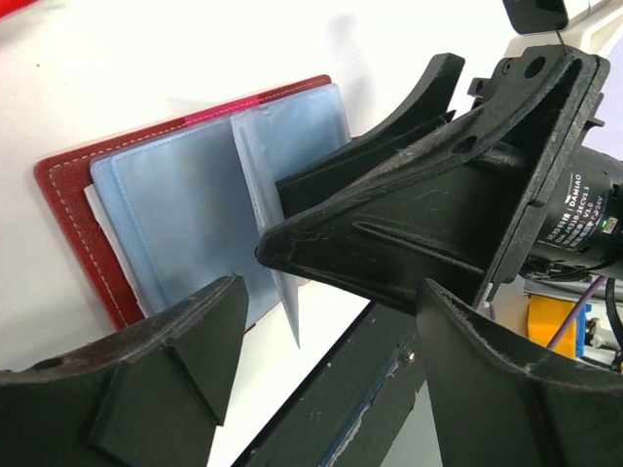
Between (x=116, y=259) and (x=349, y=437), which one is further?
(x=349, y=437)

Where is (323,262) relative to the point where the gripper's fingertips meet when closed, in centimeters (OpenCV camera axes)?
(-0.2, -0.8, 0.5)

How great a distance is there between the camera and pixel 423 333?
0.13 metres

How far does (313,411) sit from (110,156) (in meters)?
0.20

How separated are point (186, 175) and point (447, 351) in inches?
4.83

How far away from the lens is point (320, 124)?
0.23 meters

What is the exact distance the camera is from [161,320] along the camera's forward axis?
10.2 cm

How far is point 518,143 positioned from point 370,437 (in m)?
0.27

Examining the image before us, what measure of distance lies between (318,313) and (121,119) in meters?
0.16

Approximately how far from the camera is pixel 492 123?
134mm

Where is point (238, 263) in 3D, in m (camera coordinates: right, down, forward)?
(-0.034, 0.014, 0.199)

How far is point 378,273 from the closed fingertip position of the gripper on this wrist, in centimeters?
2.0

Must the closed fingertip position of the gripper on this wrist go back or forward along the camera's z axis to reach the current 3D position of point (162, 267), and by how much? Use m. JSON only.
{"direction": "forward", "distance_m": 0.020}

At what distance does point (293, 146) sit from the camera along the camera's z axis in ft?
0.72

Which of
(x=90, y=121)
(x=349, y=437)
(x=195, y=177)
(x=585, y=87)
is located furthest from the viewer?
(x=349, y=437)

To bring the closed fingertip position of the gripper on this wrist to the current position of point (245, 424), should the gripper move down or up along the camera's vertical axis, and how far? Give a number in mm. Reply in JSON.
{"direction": "down", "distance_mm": 82}

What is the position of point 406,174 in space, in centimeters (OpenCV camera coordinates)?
(3.3, -2.0, 14.3)

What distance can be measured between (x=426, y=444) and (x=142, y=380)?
1.312ft

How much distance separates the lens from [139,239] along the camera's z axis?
0.16m

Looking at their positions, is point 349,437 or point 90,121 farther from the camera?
point 349,437

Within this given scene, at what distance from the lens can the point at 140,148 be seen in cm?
15.8

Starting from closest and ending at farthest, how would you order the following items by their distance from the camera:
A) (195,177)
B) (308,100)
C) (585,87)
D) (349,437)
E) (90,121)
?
(585,87)
(90,121)
(195,177)
(308,100)
(349,437)

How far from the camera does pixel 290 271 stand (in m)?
0.15

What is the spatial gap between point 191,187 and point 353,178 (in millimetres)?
77

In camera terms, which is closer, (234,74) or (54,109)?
(54,109)

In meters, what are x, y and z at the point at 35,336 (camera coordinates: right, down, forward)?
(-0.090, 0.034, 0.143)

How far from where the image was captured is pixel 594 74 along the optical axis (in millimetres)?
126
